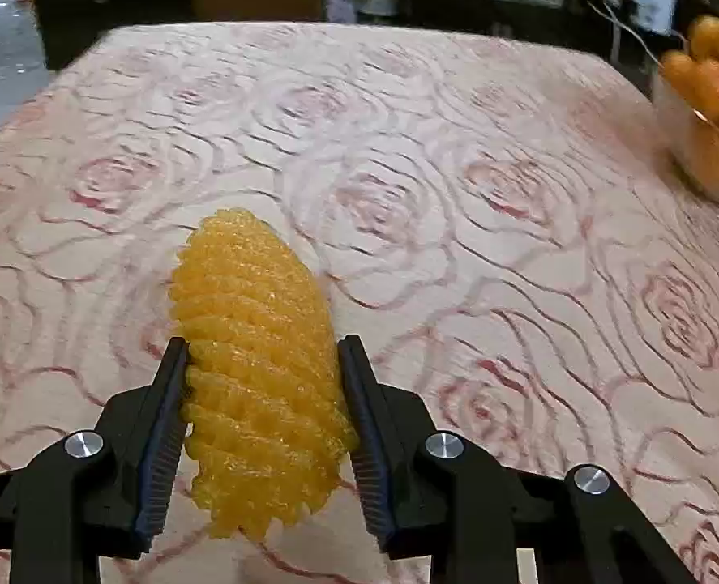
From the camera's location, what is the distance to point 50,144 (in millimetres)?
312

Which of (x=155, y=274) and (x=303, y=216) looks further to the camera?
(x=303, y=216)

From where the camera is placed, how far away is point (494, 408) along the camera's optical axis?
19.7cm

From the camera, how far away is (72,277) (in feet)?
0.729

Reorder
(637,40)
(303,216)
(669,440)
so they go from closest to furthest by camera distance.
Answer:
(669,440) < (303,216) < (637,40)

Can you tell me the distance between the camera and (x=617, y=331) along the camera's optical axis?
0.231 metres

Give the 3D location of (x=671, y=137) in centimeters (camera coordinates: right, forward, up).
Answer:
(27.0, 34.8, 11.6)

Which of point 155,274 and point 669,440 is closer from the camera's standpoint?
point 669,440

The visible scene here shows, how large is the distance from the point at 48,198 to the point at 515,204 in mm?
295

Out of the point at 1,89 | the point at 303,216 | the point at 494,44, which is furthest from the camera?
the point at 1,89

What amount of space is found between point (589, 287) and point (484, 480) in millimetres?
208

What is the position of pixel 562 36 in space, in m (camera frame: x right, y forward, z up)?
(0.574, 1.133, 0.647)

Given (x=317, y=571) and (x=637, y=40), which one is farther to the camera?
(x=637, y=40)

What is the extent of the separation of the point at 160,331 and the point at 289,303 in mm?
115

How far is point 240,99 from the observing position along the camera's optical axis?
14.88 inches

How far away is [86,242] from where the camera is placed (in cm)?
24.2

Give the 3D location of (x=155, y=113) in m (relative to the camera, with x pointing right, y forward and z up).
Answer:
(-0.158, 0.351, 0.139)

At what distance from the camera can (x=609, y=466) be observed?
0.179m

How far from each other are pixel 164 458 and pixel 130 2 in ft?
4.710

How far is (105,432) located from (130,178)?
250 millimetres

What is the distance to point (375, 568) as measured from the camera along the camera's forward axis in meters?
0.149

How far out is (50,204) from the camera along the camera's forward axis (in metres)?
0.262
